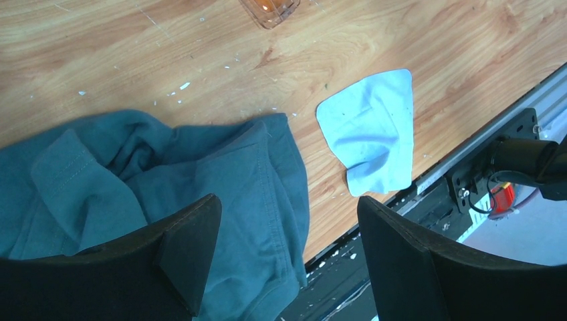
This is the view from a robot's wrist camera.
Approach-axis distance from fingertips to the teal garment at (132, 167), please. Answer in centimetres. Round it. roughly 5cm
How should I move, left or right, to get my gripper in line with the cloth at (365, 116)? right
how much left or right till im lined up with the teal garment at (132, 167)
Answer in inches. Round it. left by 4in
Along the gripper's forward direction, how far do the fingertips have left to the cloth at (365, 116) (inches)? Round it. roughly 6in
